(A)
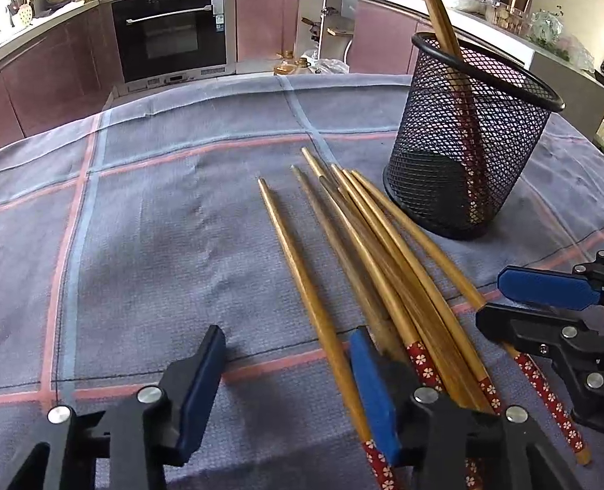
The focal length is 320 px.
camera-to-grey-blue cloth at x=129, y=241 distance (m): 0.149
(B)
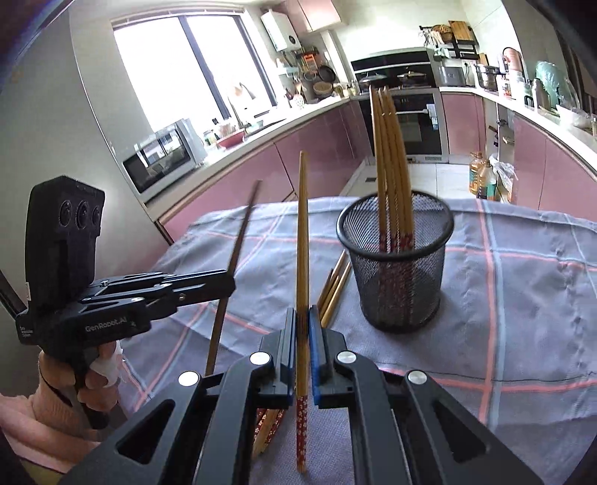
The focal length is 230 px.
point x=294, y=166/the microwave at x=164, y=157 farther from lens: point x=294, y=166
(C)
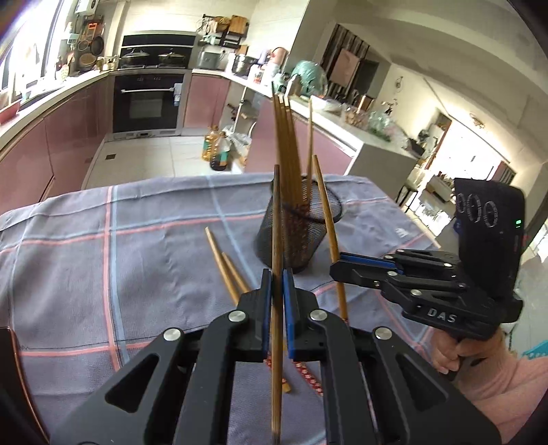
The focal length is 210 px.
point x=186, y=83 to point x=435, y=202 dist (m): 4.850
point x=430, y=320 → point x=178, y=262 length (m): 0.245
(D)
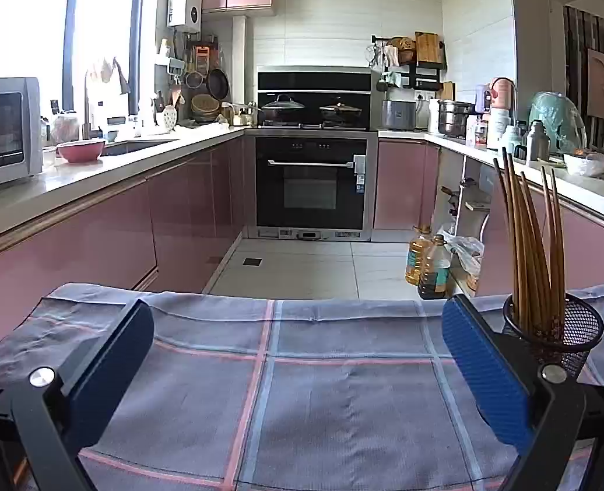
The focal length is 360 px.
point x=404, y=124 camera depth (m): 2.349
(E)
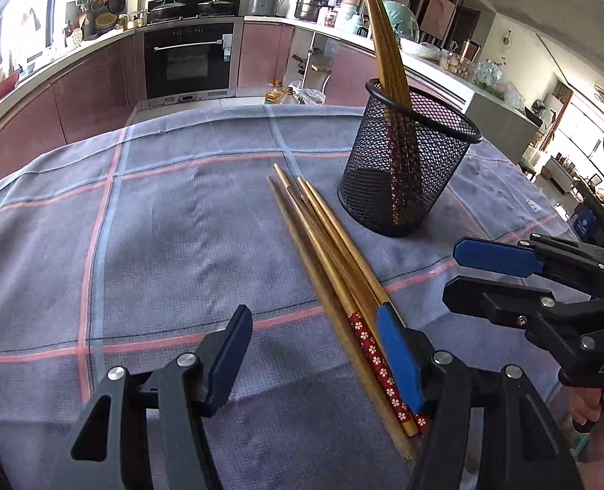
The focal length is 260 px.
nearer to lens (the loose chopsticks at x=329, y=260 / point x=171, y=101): loose chopsticks at x=329, y=260
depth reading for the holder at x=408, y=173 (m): 0.150
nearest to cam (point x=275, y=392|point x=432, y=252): point x=275, y=392
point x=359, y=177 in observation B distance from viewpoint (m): 2.112
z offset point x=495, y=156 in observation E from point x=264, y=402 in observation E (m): 0.271
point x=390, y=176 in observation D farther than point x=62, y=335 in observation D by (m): 2.044
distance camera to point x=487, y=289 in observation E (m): 0.089
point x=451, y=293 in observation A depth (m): 0.146
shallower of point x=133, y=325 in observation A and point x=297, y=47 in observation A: point x=133, y=325 in observation A
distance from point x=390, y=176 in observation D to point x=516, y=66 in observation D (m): 1.137
